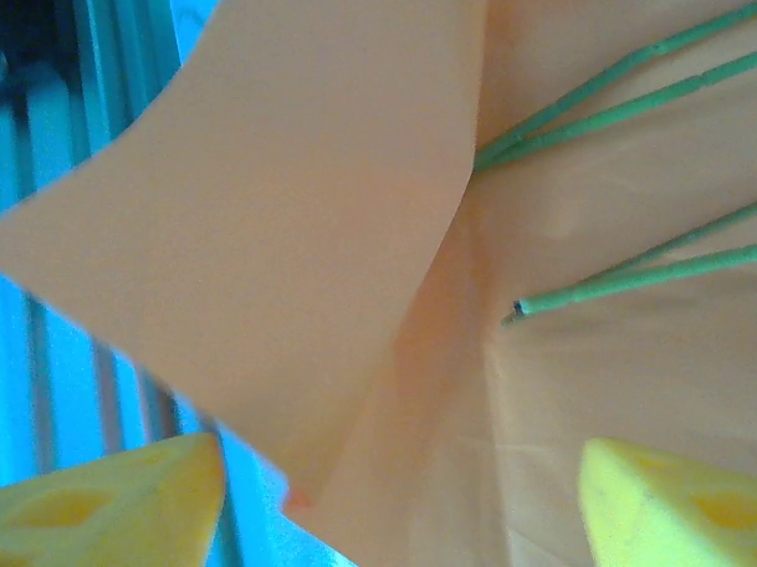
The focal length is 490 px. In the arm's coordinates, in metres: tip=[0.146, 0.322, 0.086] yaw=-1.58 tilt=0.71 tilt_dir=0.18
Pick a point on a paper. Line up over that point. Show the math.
Paper: pixel (454, 466)
Where the gripper would land: (437, 437)
Gap right in the picture ≈ 0.006 m
Gap up in the picture ≈ -0.009 m
Picture right, in the arm's axes = (cos(yaw), sin(yaw)) = (cos(-1.58), sin(-1.58)) = (-0.009, -1.000)
Picture up, in the arm's axes = (-sin(yaw), cos(yaw)) = (1.000, -0.009)
Move = gap right * picture right + gap up * picture up = 0.006 * (-0.009, -1.000) + (-0.009) * (1.000, -0.009) = (-0.009, -0.006) m
Goal = tip + move = (0.146, 0.322) + (-0.009, -0.006) = (0.137, 0.316) m
Length of the move = sqrt((-0.009)^2 + (-0.006)^2) = 0.011 m
Lined up before the move (within 0.02 m)? 0.011 < 0.02, so yes
